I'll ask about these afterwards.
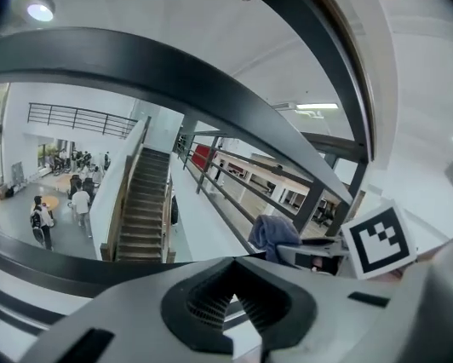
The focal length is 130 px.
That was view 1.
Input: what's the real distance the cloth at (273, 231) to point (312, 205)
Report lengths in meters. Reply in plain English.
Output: 0.42 m or so.
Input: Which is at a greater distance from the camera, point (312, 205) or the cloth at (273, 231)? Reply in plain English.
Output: Point (312, 205), it's more distant.
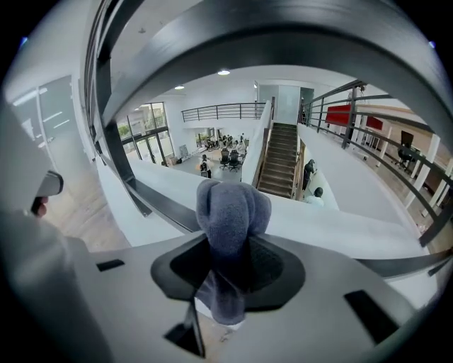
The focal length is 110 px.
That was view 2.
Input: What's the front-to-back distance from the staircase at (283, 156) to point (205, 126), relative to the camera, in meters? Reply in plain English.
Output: About 2.71 m further away.
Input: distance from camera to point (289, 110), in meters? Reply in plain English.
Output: Approximately 5.38 m.
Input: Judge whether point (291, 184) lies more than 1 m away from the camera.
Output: Yes.
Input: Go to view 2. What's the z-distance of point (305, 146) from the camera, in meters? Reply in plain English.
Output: 3.06 m from the camera.
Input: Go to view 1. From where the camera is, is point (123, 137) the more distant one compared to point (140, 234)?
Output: Yes.
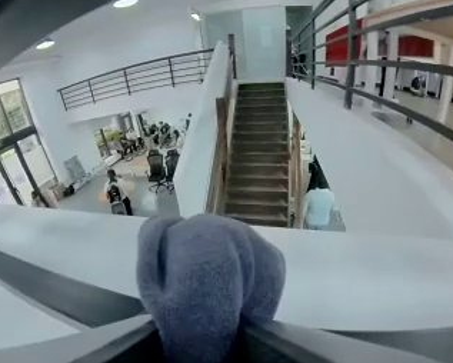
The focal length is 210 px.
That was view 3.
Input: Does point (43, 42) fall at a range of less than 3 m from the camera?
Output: No.
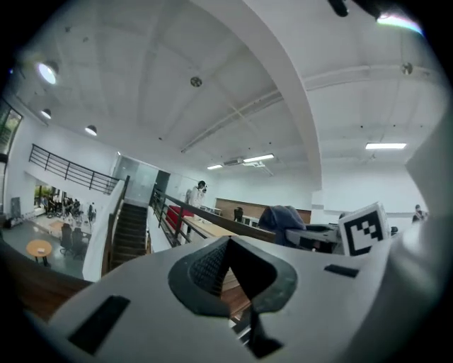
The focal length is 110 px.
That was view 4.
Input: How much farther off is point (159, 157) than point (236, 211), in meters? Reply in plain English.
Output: My estimate is 0.69 m.
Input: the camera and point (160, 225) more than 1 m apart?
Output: Yes.
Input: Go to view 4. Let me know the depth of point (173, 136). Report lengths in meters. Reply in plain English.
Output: The camera is 4.48 m from point (173, 136).
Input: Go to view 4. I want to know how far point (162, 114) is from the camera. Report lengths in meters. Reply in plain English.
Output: Looks like 3.15 m.
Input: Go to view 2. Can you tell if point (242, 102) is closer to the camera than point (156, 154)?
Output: Yes.
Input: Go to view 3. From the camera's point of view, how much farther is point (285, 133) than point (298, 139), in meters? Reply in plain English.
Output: By about 0.86 m.
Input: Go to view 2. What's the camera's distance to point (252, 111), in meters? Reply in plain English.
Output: Depth: 5.23 m.
